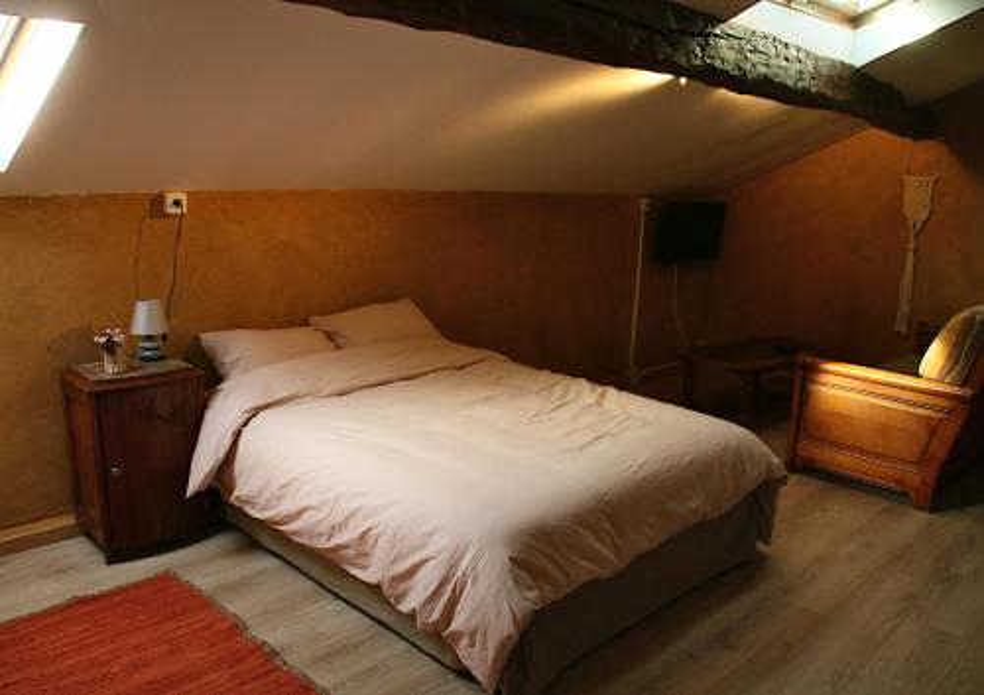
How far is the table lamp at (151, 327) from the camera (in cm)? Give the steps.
Edges: (148, 299), (148, 362)
Real size ≈ 23.9 cm
Apparent size = 362 - 299 = 63 px
Focal length ≈ 750 px
Distance = focal length * real size / apparent size = 750 * 23.9 / 63 = 284.5 cm
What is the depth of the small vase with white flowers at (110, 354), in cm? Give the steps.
Edges: (107, 327), (119, 373)
Real size ≈ 17.4 cm
Apparent size = sqrt((119 - 107)^2 + (373 - 327)^2) = 48 px
Distance = focal length * real size / apparent size = 750 * 17.4 / 48 = 271.9 cm
